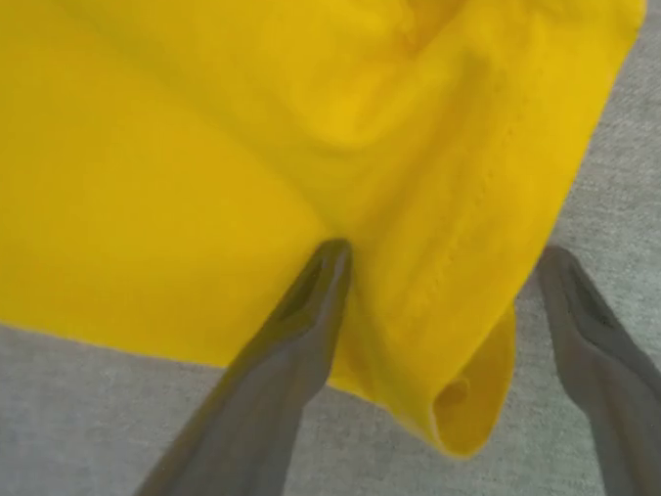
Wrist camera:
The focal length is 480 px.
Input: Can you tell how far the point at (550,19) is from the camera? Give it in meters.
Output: 0.072m, roughly.
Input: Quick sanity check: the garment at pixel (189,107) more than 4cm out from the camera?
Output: Yes.
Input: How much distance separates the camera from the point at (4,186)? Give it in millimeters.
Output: 105mm.
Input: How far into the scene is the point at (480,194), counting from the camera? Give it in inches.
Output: Close to 3.1in.
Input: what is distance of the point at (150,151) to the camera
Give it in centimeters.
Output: Approximately 9.9cm.
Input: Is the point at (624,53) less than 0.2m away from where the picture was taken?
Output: Yes.
